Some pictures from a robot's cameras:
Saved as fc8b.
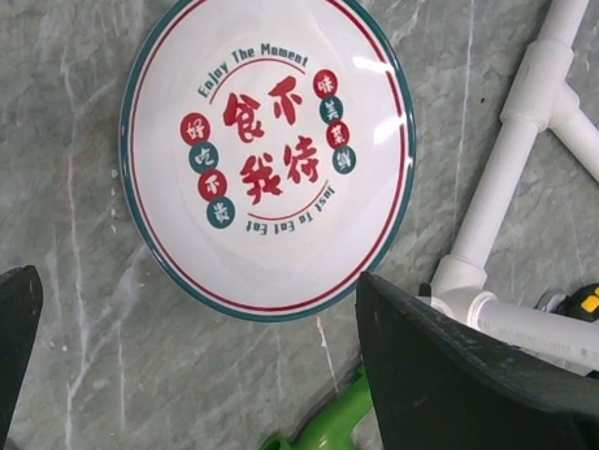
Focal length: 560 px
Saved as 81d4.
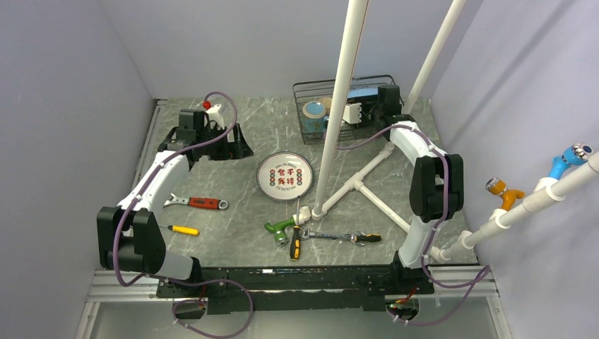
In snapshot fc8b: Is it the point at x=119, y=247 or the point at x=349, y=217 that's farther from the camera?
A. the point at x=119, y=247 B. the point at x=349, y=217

B.

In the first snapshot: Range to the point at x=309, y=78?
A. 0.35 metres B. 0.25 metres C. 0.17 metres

A.

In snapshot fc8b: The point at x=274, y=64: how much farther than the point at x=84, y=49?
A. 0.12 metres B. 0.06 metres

B.

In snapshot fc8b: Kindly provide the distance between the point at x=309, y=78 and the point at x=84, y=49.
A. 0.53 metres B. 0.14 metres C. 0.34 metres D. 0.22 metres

B.

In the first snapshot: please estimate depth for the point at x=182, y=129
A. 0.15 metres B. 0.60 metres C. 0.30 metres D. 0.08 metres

C.

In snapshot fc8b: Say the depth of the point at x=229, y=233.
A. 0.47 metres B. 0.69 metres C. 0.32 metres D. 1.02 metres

C.

